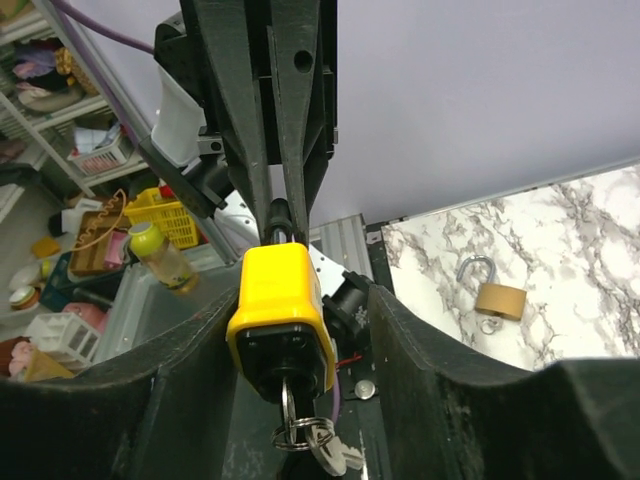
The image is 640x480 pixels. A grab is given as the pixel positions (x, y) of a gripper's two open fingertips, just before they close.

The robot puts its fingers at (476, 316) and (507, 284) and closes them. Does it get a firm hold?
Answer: Yes

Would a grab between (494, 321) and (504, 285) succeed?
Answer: Yes

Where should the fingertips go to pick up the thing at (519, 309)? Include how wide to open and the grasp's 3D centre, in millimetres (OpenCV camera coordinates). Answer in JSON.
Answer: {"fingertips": [[498, 325], [506, 283]], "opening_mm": 81, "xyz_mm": [281, 96, 610]}

